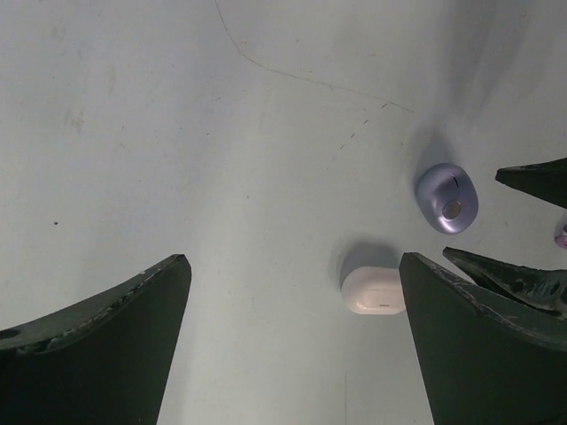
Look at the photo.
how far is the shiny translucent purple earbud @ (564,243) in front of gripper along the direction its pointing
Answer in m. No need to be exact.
Roughly 0.16 meters ahead of the tips.

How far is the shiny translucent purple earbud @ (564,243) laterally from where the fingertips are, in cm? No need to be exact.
30 centimeters right.

